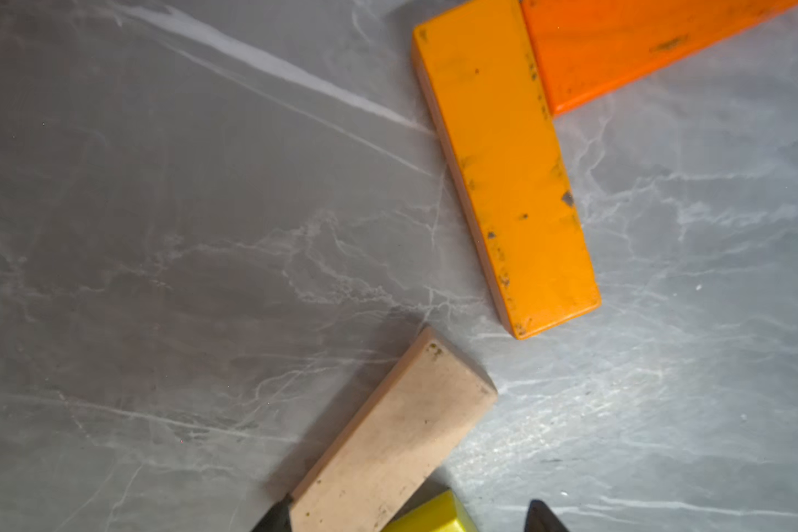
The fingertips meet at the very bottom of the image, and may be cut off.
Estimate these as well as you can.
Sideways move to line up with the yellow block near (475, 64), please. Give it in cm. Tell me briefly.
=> From here, 1.7 centimetres right.
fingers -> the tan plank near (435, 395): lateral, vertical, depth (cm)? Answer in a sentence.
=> It needs 0.8 centimetres right, 1.3 centimetres up and 3.1 centimetres forward.
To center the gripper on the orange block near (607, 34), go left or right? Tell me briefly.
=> Right for the orange block near (607, 34).
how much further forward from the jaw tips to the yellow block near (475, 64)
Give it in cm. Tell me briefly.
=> 5.5 centimetres more.
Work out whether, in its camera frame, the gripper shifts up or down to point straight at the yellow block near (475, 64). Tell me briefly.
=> Up, in the camera frame.
